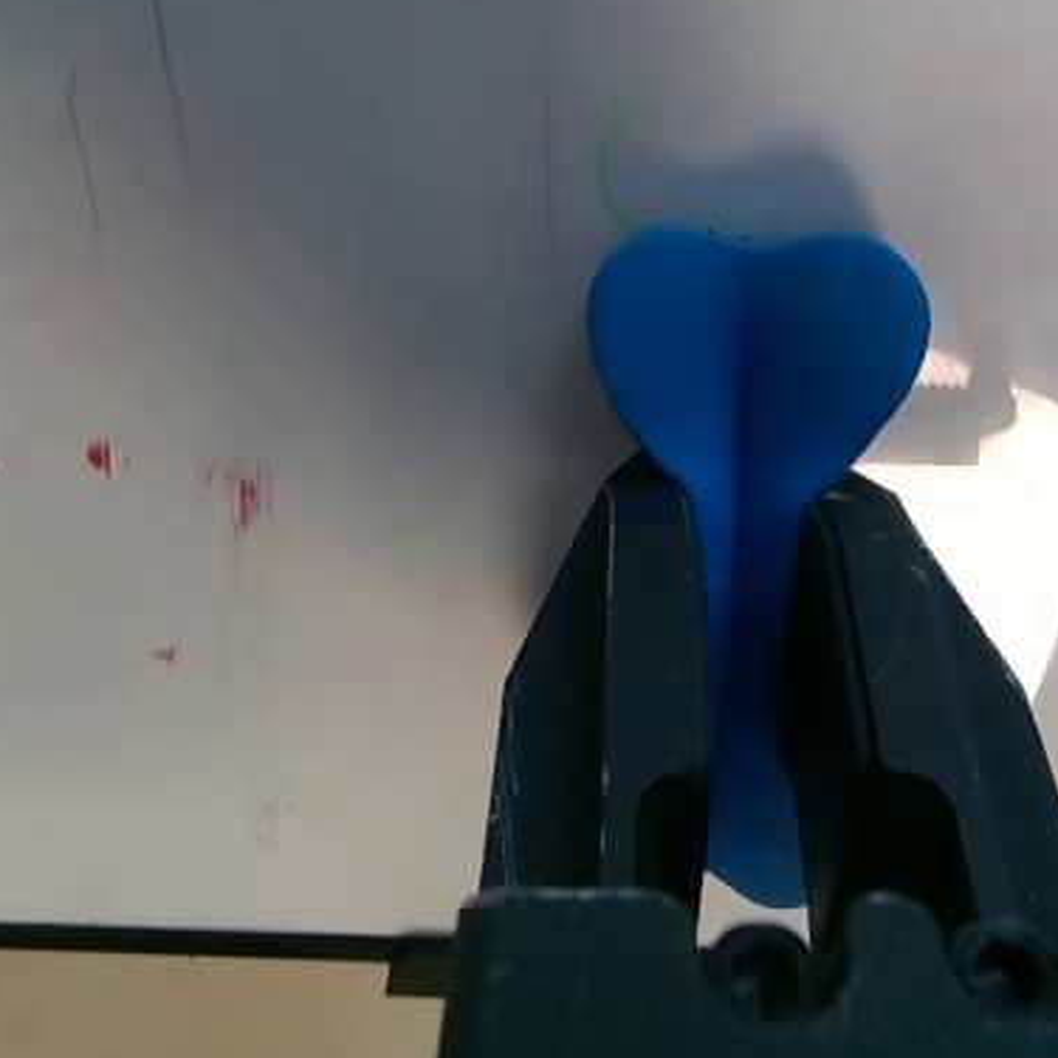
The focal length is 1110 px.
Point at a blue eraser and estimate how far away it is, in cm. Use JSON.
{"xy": [754, 356], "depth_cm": 10.8}
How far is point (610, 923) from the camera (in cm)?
6.1
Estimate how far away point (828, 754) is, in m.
0.090
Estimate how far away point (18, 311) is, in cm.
12.1
